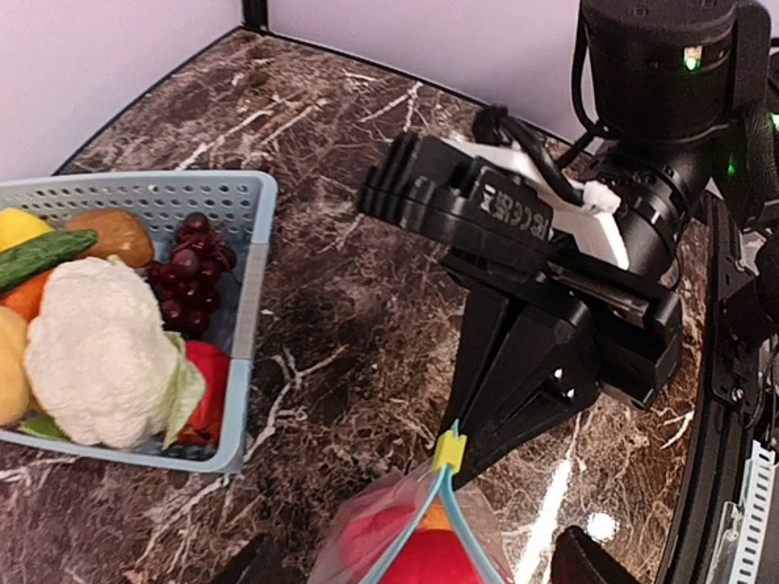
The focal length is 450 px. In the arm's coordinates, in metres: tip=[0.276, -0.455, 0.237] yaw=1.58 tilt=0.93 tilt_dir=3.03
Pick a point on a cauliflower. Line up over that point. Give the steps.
Cauliflower: pixel (114, 381)
Going straight down, the gripper lands at: (370, 549)
Offset right in the picture ≈ -0.129 m
Offset up in the picture ≈ 0.064 m
Picture right, in the arm's axes = (cos(yaw), sin(yaw)) = (cos(1.58), sin(1.58)) = (-0.009, 1.000)
Picture up, in the arm's axes = (-sin(yaw), cos(yaw)) = (-1.000, -0.009)
Move = offset right * picture right + offset up * picture up = -0.129 * (-0.009, 1.000) + 0.064 * (-1.000, -0.009) = (-0.063, -0.130) m
Target = tip + move = (0.276, -0.455) + (-0.063, -0.130) = (0.213, -0.585) m
Length of the move = sqrt((-0.063)^2 + (-0.130)^2) = 0.144 m
Lined up before moving (within 0.02 m)? 0.144 >= 0.02, so no
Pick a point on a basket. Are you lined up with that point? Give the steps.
Basket: pixel (238, 200)
Going straight down, the gripper lands at: (370, 549)
Offset right in the picture ≈ -0.111 m
Offset up in the picture ≈ 0.237 m
Picture right, in the arm's axes = (cos(yaw), sin(yaw)) = (cos(1.58), sin(1.58)) = (-0.009, 1.000)
Picture up, in the arm's axes = (-sin(yaw), cos(yaw)) = (-1.000, -0.009)
Move = offset right * picture right + offset up * picture up = -0.111 * (-0.009, 1.000) + 0.237 * (-1.000, -0.009) = (-0.236, -0.113) m
Target = tip + move = (0.276, -0.455) + (-0.236, -0.113) = (0.040, -0.568) m
Length of the move = sqrt((-0.236)^2 + (-0.113)^2) = 0.262 m
Lined up (within 0.02 m)? 0.262 >= 0.02, so no
